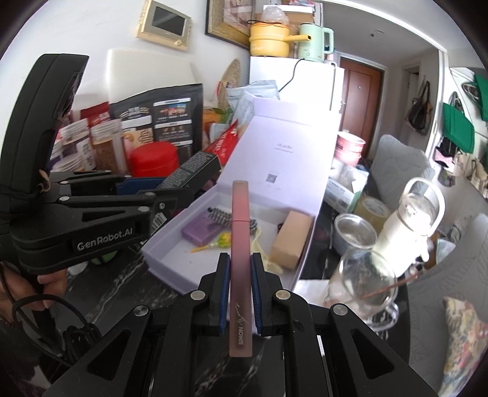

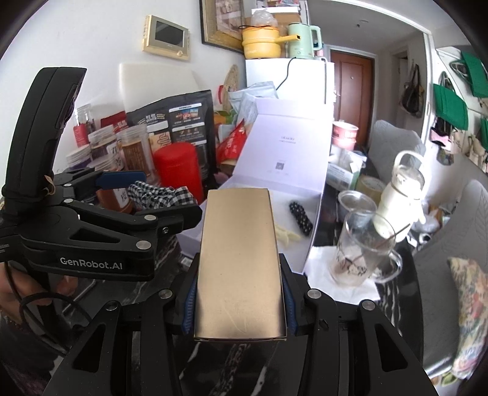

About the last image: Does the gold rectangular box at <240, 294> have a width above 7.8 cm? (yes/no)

No

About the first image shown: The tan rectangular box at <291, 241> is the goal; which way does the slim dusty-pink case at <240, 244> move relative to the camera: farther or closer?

Farther

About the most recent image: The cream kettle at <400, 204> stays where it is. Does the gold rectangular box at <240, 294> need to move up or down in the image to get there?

Up

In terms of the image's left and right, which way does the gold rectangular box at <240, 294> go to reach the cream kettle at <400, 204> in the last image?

Right

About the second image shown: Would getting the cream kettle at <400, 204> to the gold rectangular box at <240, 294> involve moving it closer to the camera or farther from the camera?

Closer

